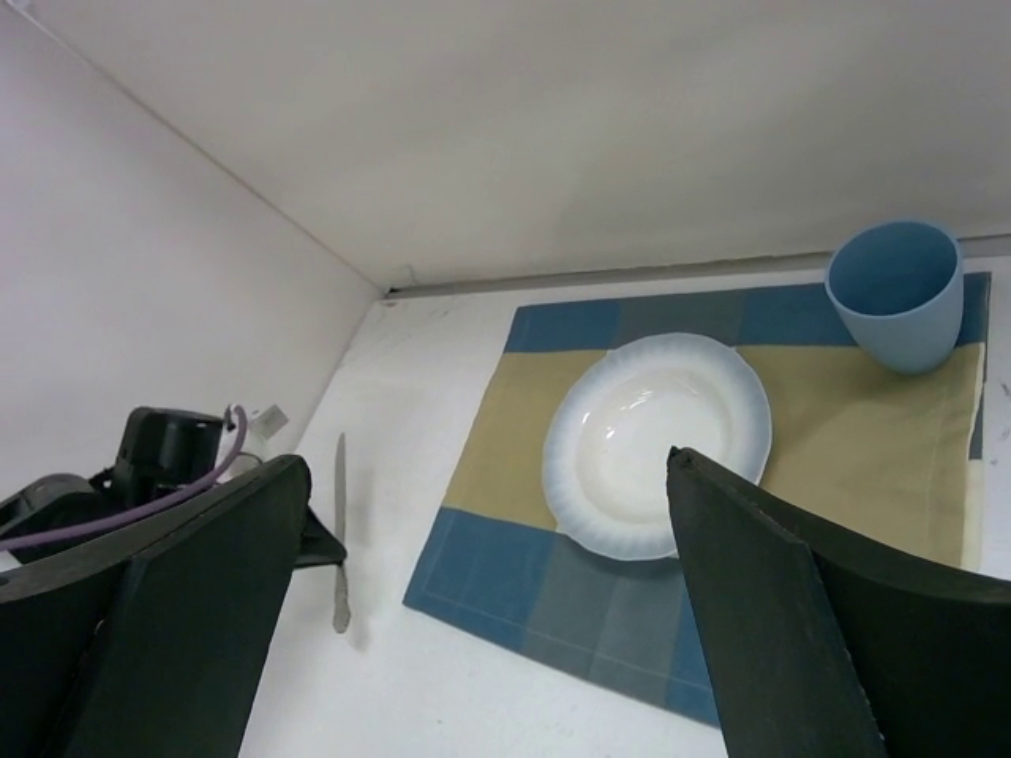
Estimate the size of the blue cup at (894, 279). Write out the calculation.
Actual span: about 10.5 cm
Opposite edges: (894, 223), (894, 370)
Span in pixels = 370 - 223 = 147 px
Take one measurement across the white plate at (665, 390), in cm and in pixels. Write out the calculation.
Actual span: about 20.5 cm
Opposite edges: (559, 527), (742, 362)
Span in pixels = sqrt((742 - 559)^2 + (527 - 362)^2) = 246 px
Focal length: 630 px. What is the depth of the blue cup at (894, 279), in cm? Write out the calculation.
Distance from the camera = focal length * actual span / span in pixels = 630 * 10.5 / 147 = 45.0 cm
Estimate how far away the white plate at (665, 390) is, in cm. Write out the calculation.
Distance from the camera = focal length * actual span / span in pixels = 630 * 20.5 / 246 = 52.5 cm
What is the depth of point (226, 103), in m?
0.718
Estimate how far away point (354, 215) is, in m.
0.847
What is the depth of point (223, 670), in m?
0.105
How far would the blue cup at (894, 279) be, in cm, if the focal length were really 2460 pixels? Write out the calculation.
Distance from the camera = focal length * actual span / span in pixels = 2460 * 10.5 / 147 = 175.7 cm
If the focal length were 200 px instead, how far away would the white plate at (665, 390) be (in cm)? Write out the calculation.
Distance from the camera = focal length * actual span / span in pixels = 200 * 20.5 / 246 = 16.7 cm
